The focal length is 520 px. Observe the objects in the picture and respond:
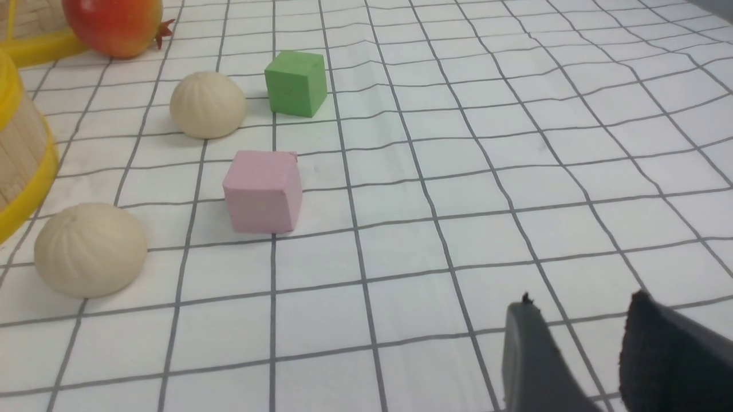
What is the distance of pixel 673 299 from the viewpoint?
0.263 meters

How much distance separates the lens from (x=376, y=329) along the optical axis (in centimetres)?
25.5

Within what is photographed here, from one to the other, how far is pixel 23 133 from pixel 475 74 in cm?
32.6

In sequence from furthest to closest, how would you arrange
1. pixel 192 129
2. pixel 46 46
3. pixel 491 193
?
1. pixel 46 46
2. pixel 192 129
3. pixel 491 193

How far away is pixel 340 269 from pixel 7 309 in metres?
0.173

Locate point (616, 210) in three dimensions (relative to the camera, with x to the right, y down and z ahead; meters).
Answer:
(0.142, -0.003, 0.311)

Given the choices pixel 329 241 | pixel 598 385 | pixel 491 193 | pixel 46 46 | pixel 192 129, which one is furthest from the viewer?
pixel 46 46

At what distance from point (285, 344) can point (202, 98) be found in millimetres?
191

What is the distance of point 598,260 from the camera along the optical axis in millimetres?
283

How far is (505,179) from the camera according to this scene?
1.098 ft

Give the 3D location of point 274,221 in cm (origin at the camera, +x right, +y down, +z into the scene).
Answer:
(-5.9, 0.4, 29.8)

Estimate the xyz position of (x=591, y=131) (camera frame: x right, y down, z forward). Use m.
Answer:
(0.152, -0.060, 0.371)

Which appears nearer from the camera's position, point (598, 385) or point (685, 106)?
point (598, 385)

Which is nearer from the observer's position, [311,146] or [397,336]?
[397,336]

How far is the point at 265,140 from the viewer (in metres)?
0.373

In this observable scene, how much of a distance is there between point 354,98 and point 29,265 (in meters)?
0.245

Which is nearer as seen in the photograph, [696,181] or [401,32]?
[696,181]

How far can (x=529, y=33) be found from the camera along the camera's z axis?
19.14 inches

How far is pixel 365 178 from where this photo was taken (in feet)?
1.114

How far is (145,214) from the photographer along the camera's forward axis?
1.046 feet

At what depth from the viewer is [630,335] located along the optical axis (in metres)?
0.105

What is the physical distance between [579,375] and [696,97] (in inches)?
10.75
